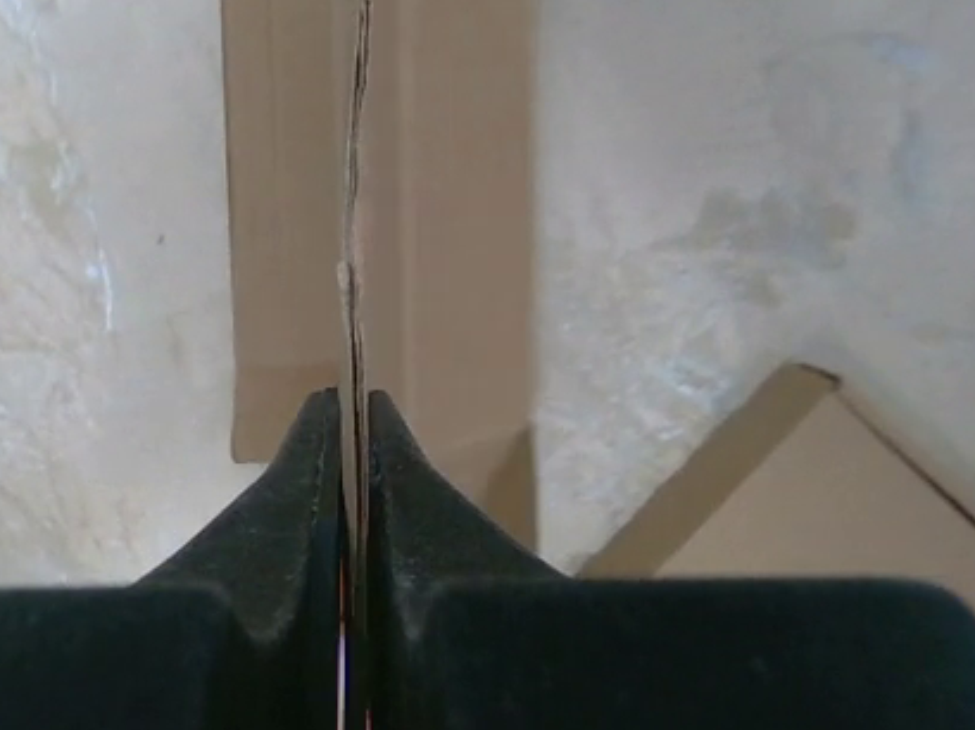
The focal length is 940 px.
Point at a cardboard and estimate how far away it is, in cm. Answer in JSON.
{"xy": [469, 303], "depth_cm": 32.4}
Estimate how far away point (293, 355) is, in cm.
33.9
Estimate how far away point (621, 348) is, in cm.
34.2
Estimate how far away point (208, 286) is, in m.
0.34
